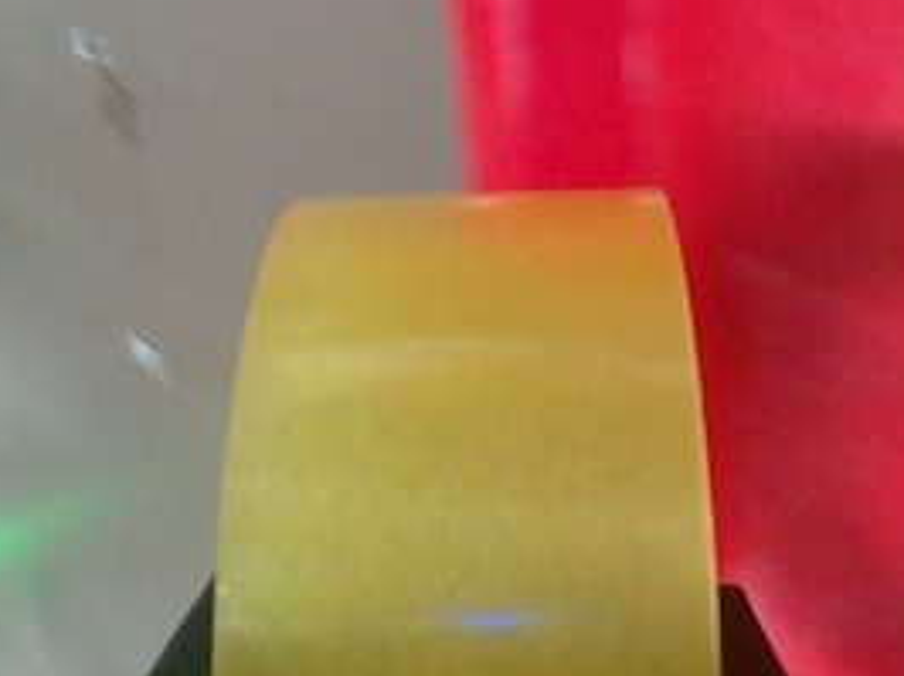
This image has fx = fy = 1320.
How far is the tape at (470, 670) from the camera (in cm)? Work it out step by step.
Physical size ≈ 4.8 cm
Edges: (219, 585), (711, 585)
Apparent size = 711 − 219 = 492 px
Depth = focal length × physical size ÷ apparent size = 1320 × 4.8 ÷ 492 = 12.9 cm
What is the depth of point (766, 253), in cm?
25.2
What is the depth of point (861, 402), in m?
0.244
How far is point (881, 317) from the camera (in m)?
0.235
